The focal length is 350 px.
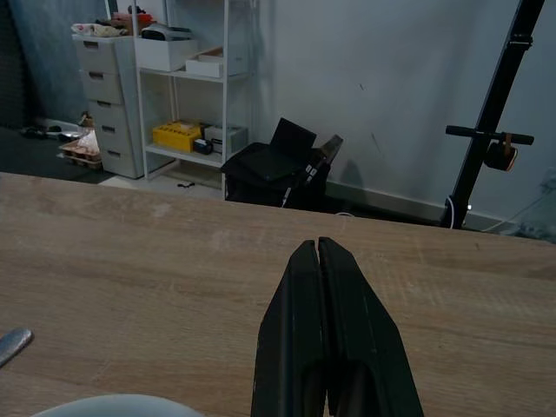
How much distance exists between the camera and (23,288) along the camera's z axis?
0.287 meters

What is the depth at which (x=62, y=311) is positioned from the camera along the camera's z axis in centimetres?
26.8

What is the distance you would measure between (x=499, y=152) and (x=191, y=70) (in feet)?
3.896

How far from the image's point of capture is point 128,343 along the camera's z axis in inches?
9.64

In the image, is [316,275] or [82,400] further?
[82,400]

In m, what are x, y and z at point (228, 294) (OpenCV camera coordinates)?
(-0.041, 0.073, 0.290)

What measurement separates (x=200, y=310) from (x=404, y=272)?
0.603 ft

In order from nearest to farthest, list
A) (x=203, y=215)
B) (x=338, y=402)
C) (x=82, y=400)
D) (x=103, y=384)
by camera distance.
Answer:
(x=338, y=402)
(x=82, y=400)
(x=103, y=384)
(x=203, y=215)

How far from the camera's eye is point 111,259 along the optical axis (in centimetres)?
32.4

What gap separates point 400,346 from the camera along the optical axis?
0.227 ft

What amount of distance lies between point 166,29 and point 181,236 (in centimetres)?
142.6

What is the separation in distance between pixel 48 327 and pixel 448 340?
287 mm

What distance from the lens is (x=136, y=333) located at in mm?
253

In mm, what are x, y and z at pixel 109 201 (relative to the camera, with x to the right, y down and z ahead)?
(-197, -4, 415)

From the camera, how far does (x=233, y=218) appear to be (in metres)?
0.394

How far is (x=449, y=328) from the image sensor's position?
27.0 cm

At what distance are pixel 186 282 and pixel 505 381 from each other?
23.9 cm

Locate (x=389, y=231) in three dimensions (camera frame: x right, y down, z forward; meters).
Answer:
(0.119, 0.029, 0.388)

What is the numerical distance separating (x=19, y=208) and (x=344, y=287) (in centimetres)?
43.3

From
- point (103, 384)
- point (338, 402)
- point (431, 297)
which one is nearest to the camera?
point (338, 402)

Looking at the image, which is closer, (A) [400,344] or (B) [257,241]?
(A) [400,344]

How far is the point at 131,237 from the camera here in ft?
1.162

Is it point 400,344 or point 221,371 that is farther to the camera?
point 221,371
